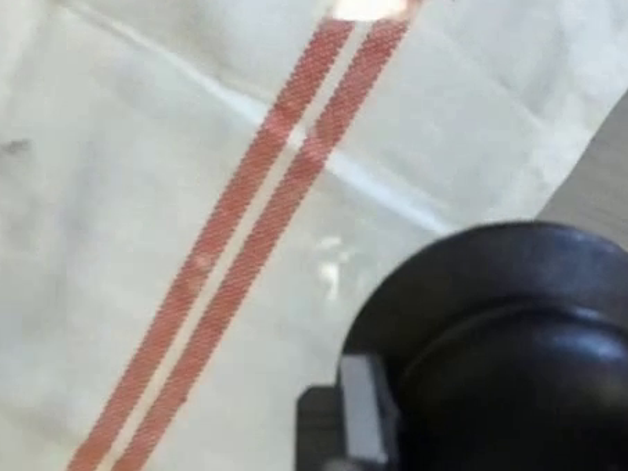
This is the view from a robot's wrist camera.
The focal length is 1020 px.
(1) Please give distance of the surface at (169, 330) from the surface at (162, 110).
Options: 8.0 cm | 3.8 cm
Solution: 8.0 cm
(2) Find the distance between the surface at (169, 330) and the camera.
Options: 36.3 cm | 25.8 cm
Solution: 36.3 cm
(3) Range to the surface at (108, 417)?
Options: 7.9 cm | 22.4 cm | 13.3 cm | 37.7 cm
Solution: 37.7 cm
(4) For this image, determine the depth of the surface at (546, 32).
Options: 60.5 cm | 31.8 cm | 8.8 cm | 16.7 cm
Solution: 31.8 cm
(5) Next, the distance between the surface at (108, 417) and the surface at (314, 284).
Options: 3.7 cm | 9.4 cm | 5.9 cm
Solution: 9.4 cm
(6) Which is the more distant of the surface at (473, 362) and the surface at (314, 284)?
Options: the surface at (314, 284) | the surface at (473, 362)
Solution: the surface at (314, 284)
